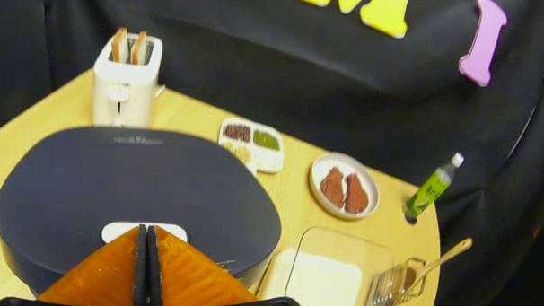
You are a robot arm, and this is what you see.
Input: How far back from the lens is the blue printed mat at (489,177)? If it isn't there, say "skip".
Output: skip
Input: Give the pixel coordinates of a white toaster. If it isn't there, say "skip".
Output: (126,88)
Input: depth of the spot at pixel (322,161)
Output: 665 millimetres.
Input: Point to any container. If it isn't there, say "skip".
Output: (329,281)
